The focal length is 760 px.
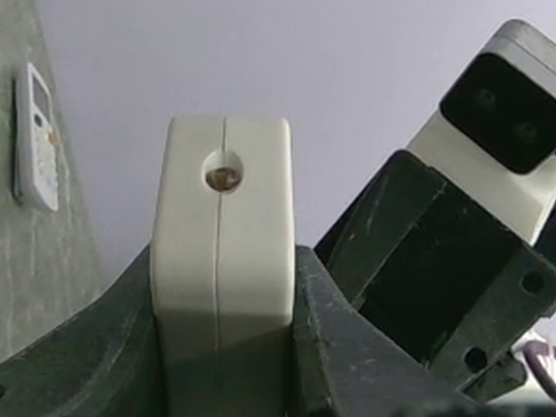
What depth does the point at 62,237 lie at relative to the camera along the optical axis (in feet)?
2.315

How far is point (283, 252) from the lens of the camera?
4.12 inches

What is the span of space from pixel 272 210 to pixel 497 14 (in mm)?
780

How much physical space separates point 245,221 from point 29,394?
4.1cm

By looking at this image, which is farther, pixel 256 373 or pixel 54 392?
pixel 256 373

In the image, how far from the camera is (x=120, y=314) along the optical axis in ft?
0.342

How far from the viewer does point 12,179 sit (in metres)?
0.614

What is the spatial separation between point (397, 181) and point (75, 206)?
56.5 centimetres

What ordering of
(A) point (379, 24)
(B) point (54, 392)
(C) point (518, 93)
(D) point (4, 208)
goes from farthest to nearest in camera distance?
(A) point (379, 24)
(D) point (4, 208)
(C) point (518, 93)
(B) point (54, 392)

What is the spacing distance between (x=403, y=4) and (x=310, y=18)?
10.2 centimetres

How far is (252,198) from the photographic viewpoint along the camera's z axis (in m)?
0.110

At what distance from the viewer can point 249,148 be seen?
116 millimetres

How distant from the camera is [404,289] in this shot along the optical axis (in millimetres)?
252

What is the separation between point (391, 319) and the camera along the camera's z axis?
25.1 centimetres

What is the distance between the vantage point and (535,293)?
25.1 cm

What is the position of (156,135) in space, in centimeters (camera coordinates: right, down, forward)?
(-13.4, -8.1, 82.7)

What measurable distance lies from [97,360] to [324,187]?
29.68 inches

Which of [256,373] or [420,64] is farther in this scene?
[420,64]

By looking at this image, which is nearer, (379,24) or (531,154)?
(531,154)

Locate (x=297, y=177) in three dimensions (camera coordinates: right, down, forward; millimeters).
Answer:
(21, -35, 835)

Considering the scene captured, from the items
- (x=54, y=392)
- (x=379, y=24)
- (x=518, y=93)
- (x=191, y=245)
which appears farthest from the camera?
(x=379, y=24)

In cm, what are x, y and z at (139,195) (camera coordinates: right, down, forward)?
(-15.4, -1.6, 83.6)

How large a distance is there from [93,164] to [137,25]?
16.0 centimetres
